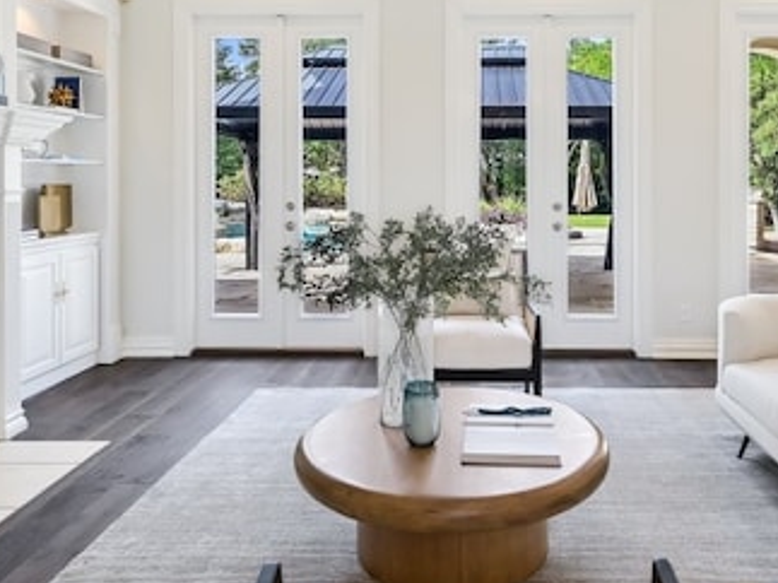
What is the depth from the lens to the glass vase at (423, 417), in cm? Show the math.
Opposite edges: (421, 379), (421, 448)
Actual size across the line of sight ~ 21.6 cm
Size in the image = 448 - 379 = 69 px
Focal length ~ 730 px
Depth = focal length * actual size / size in the image = 730 * 21.6 / 69 = 228.5 cm
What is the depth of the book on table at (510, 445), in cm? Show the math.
Opposite edges: (460, 442), (559, 442)
Actual size across the line of sight ~ 30.7 cm
Size in the image = 559 - 460 = 99 px
Depth = focal length * actual size / size in the image = 730 * 30.7 / 99 = 226.4 cm
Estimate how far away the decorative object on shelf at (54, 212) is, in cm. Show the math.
Opposite edges: (54, 182), (54, 235)
Actual size across the line of sight ~ 33.1 cm
Size in the image = 235 - 182 = 53 px
Depth = focal length * actual size / size in the image = 730 * 33.1 / 53 = 455.9 cm
